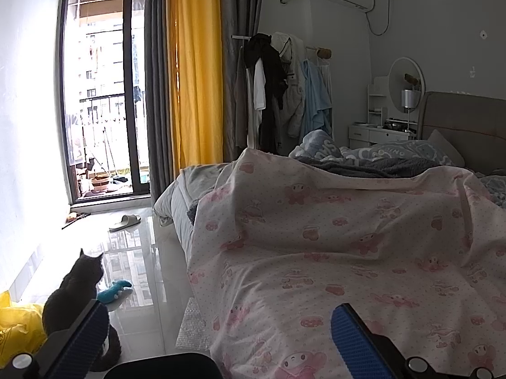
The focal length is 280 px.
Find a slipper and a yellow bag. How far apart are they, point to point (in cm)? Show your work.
Slipper: at (128, 220), depth ≈ 192.0 cm
Yellow bag: at (9, 329), depth ≈ 67.5 cm
Difference in the image plane ≈ 37.5 cm
Depth difference = 192.0 − 67.5 = 124.5 cm
Straight-line distance = √(difference in the image plane² + depth difference²) = √(37.5² + 124.5²) = 130.0 cm
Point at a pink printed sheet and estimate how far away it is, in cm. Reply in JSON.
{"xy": [441, 273], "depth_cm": 40.6}
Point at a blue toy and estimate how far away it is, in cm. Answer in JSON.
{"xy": [110, 294], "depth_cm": 110.0}
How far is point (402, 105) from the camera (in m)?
1.85
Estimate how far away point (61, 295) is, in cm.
73.3
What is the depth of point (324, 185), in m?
0.56
